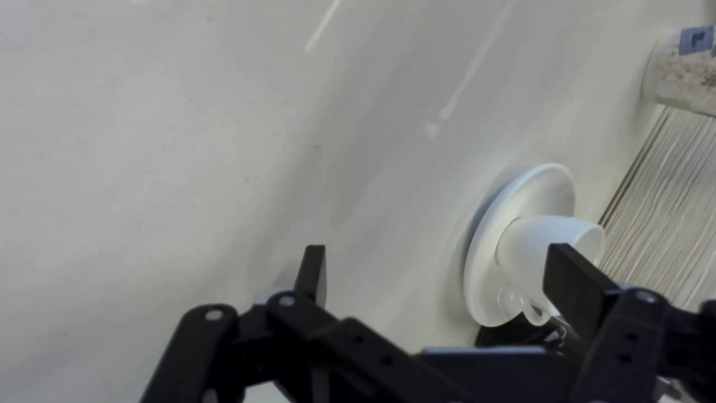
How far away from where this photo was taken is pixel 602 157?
1.189 ft

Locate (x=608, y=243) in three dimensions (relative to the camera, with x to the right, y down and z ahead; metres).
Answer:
(0.249, 0.040, 0.413)

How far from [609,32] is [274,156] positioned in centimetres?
26.4

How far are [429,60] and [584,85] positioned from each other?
0.164 meters

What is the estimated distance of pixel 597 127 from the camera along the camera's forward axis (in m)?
0.332

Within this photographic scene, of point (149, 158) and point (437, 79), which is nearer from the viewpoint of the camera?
point (149, 158)

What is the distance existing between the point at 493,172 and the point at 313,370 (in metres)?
0.197

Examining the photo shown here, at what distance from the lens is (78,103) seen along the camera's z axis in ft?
0.377

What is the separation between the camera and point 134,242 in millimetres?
138

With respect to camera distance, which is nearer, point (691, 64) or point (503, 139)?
point (503, 139)

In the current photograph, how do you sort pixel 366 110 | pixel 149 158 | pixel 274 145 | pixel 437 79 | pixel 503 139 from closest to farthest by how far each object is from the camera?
pixel 149 158
pixel 274 145
pixel 366 110
pixel 437 79
pixel 503 139

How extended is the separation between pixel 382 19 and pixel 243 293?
5.02 inches

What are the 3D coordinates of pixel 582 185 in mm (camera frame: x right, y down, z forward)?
(192, -16, 355)

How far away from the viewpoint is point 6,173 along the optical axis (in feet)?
0.363

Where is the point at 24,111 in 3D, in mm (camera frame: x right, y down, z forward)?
(-89, -24, 109)

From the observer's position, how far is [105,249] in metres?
0.133

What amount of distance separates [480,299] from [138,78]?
0.255 m

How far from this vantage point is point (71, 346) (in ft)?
0.452

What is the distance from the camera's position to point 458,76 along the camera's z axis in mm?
208

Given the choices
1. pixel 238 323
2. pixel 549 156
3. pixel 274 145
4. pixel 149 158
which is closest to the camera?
pixel 238 323

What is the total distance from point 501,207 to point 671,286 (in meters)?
0.222

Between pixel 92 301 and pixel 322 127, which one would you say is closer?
pixel 92 301

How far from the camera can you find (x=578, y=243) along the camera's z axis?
0.262m
